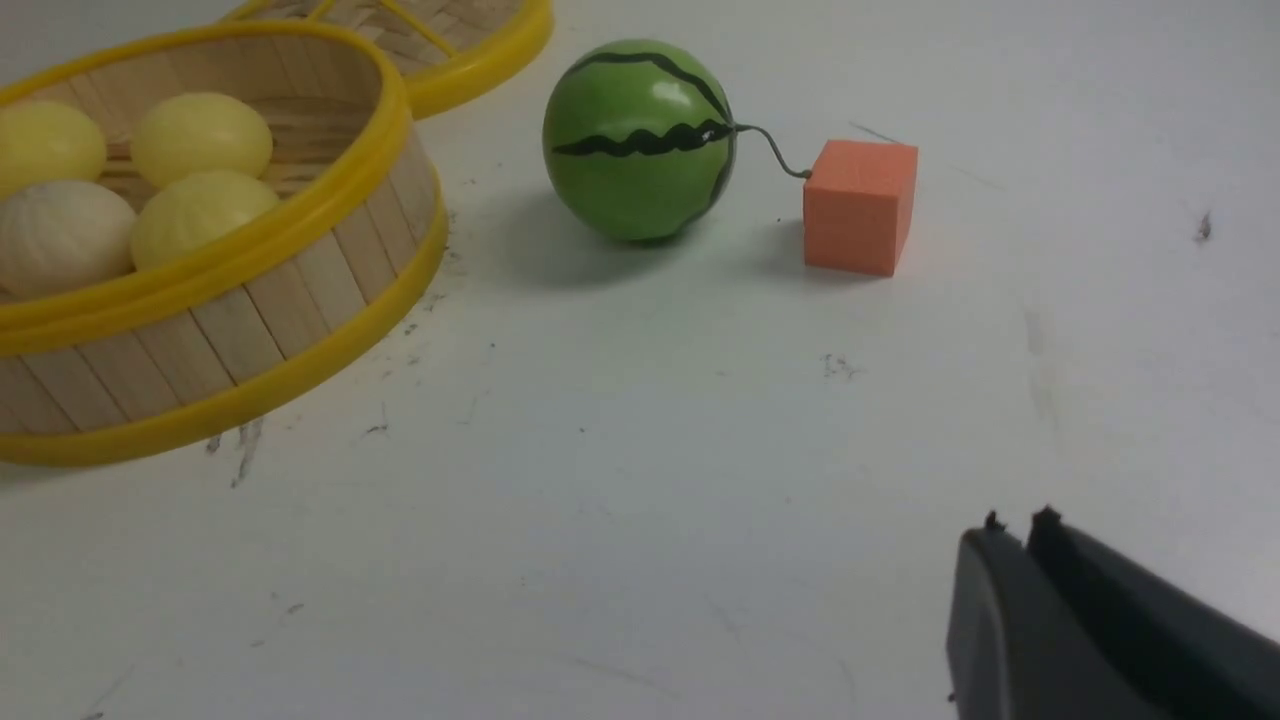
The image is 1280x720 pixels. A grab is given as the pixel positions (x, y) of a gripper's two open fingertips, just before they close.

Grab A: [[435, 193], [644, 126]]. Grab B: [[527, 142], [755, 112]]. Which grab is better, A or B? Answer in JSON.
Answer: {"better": "B", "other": "finger_hits_object"}

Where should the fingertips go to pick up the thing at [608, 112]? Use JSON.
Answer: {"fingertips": [[529, 146], [754, 139]]}

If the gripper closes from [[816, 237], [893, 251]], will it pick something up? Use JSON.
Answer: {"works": false, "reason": "too_narrow"}

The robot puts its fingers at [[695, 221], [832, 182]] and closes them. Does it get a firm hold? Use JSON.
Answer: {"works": false, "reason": "slips"}

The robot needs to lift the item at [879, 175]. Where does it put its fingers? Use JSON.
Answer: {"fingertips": [[787, 221], [939, 238]]}

